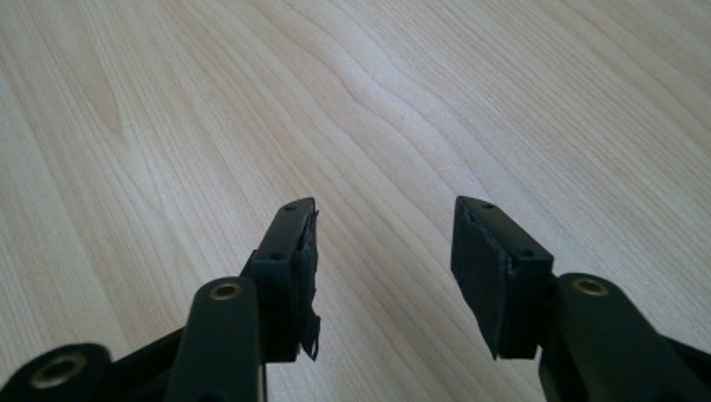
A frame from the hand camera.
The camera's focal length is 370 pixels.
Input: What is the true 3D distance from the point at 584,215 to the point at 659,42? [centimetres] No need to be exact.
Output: 10 cm
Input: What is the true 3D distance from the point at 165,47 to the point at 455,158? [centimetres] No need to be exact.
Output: 17 cm
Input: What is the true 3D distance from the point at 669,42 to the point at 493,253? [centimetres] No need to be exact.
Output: 18 cm
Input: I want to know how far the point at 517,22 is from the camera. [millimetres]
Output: 185 mm
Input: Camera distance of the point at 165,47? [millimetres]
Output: 198 mm
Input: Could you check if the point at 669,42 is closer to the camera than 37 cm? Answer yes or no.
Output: yes
